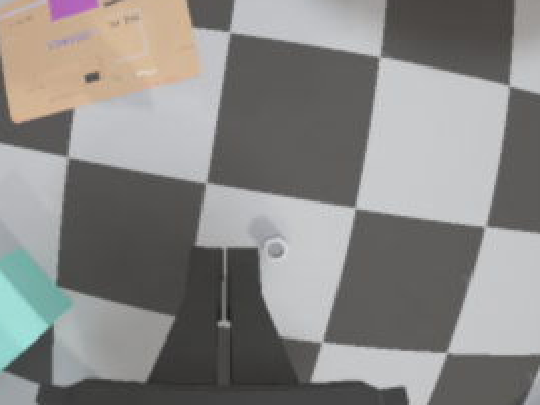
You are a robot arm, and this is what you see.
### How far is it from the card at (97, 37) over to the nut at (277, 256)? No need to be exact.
4 inches

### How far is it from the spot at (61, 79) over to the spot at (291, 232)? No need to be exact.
4 inches

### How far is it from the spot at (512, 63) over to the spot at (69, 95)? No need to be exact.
7 inches

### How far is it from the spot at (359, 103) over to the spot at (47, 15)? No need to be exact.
5 inches

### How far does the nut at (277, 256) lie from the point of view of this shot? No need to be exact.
7 inches

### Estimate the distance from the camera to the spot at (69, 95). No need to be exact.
6 inches

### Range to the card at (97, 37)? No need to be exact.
6 inches

